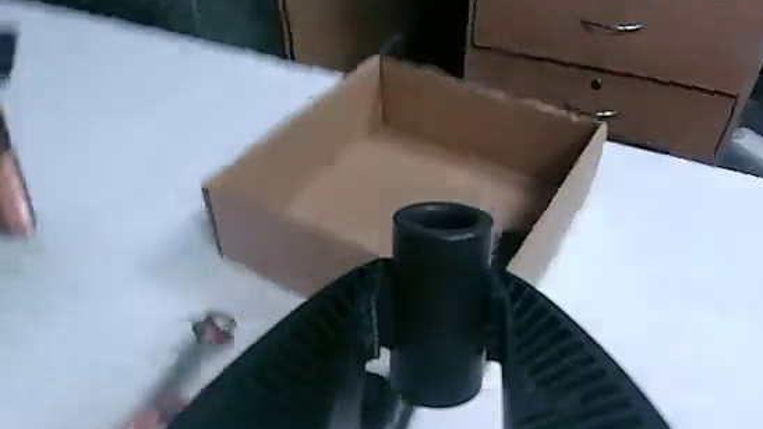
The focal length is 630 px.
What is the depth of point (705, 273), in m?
0.346
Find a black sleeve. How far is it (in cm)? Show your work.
Position in the image: (442, 258)
Opposite edges: (443, 407), (445, 202)
Span in the image = √((445 − 443)² + (407 − 202)²) = 205 px
Physical span ≈ 4.2 cm
Depth = focal length × physical span / span in the image = 630 × 4.2 / 205 = 12.9 cm
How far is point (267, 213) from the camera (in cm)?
28.2
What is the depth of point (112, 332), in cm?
28.6
